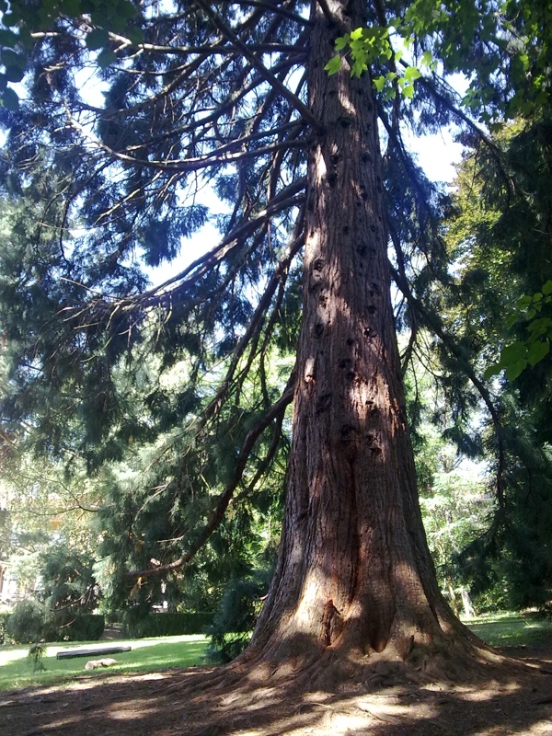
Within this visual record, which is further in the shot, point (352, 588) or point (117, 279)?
point (117, 279)

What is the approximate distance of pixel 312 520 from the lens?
3.86 metres

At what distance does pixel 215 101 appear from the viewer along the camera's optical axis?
720cm

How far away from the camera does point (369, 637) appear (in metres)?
3.41

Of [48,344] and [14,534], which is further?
[14,534]

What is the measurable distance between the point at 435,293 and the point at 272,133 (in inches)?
122

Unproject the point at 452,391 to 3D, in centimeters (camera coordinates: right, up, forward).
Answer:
(202, -27, 733)

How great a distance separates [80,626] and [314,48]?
17.7 meters

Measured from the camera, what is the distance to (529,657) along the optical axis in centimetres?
493

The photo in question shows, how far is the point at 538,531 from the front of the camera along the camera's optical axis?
6.62 metres

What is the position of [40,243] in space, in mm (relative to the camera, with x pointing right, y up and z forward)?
(-2446, 1297, 6660)

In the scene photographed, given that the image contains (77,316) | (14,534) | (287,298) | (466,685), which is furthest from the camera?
(14,534)

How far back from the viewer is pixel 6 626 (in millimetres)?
5898

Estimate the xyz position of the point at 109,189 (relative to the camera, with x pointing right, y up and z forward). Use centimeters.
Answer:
(-173, 187, 667)

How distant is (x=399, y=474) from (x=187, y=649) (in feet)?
32.7

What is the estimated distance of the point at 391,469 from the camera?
3.89 metres

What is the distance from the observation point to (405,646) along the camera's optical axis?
335cm

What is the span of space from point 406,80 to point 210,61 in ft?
11.9

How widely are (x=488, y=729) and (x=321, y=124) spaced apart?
4.27 m

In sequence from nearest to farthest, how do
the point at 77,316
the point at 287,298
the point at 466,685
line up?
the point at 466,685
the point at 77,316
the point at 287,298

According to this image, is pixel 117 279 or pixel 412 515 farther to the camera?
pixel 117 279

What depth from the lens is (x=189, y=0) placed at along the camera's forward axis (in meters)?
5.28

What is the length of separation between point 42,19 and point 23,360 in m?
4.01
